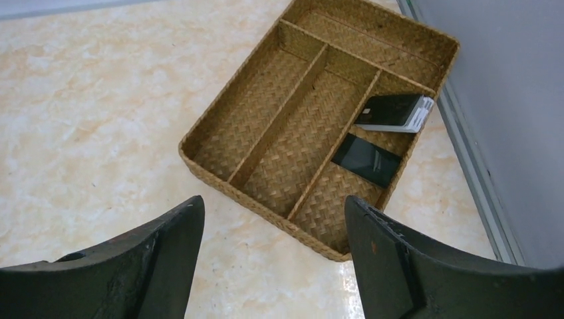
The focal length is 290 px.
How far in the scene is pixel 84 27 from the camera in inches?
20.11

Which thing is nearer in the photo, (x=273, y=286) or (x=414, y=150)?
(x=273, y=286)

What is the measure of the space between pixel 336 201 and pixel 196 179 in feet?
0.650

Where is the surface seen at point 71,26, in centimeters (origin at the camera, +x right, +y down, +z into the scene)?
(-38.0, -24.4, 51.2)

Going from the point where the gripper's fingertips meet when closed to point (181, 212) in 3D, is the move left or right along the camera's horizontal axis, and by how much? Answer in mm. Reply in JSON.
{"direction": "left", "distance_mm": 36}

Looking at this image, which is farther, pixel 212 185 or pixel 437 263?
pixel 212 185

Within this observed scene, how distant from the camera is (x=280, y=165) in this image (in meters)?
0.408

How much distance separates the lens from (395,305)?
0.085 m

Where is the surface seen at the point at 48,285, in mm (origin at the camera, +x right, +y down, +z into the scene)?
(-40, 21, 48)

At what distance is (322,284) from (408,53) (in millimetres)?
376

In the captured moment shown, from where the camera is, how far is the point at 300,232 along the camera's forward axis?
1.056 ft

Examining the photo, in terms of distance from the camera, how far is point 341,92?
0.447 metres

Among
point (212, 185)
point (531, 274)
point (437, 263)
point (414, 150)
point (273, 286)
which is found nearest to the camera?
point (531, 274)

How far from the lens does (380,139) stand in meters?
0.417

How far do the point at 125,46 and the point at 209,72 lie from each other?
0.537 ft

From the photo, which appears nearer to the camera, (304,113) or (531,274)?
(531,274)

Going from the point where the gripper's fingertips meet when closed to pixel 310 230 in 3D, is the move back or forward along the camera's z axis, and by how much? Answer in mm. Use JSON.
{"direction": "forward", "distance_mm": 229}

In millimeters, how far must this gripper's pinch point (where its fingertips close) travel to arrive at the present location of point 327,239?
248

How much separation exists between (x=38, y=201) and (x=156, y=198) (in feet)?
0.558

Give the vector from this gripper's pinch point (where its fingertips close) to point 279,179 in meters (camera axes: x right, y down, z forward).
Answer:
(-0.001, 0.004, 0.253)

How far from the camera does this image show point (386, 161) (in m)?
0.398

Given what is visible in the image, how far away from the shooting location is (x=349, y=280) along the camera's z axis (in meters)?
0.359

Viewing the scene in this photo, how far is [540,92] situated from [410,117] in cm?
14.0

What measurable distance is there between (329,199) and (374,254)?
291 mm

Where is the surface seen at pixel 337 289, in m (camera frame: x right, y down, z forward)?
(0.069, 0.159, 0.356)

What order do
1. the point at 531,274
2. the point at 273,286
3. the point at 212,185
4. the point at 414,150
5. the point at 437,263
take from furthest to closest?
the point at 414,150, the point at 212,185, the point at 273,286, the point at 437,263, the point at 531,274

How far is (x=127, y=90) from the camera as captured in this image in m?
0.462
